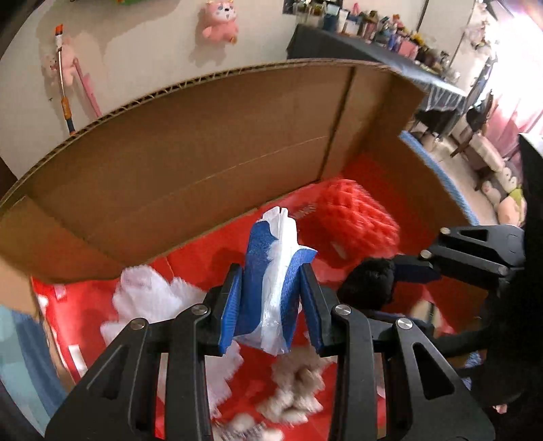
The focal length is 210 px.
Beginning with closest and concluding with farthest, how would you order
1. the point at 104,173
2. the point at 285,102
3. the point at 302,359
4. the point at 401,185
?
the point at 104,173 < the point at 285,102 < the point at 302,359 < the point at 401,185

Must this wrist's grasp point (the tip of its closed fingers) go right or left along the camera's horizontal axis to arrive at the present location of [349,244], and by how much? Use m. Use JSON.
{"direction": "right", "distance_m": 0.062}

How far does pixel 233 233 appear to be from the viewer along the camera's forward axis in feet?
0.612

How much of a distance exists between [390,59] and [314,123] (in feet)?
3.050

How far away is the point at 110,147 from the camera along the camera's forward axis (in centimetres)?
6.5

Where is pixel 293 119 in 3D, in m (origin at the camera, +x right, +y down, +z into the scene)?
(0.014, -0.058, 0.115)

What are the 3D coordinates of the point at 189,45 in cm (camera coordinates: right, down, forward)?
(-36.6, -78.1, 66.6)

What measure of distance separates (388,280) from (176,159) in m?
0.135

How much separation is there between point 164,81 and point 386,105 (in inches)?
40.46

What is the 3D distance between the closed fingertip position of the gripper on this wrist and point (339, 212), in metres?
0.068

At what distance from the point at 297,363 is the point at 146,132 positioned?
6.36 inches

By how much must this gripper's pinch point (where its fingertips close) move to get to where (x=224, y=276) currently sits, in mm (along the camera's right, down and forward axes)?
(-37, 15, 36)

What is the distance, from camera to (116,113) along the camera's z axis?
0.057 meters

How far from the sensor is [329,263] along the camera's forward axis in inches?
7.19

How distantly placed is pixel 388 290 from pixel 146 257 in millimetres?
175

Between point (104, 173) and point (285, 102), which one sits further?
point (285, 102)

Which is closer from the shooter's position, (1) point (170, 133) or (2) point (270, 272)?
(1) point (170, 133)

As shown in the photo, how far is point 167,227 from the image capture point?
13.2 centimetres

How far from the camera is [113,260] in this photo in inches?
4.79

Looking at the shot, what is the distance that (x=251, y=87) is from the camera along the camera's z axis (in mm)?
82

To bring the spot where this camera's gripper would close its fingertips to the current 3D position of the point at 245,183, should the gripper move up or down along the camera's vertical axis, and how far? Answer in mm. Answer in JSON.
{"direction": "up", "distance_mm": 58}

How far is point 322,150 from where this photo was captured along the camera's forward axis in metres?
0.161

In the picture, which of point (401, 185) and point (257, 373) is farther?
point (401, 185)

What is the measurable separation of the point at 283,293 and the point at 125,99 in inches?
43.82

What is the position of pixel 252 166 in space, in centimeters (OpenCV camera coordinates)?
(-1.1, -3.2, 13.3)

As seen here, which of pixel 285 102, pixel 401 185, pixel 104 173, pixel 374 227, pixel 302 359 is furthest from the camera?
pixel 401 185

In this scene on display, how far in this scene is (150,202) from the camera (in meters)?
0.105
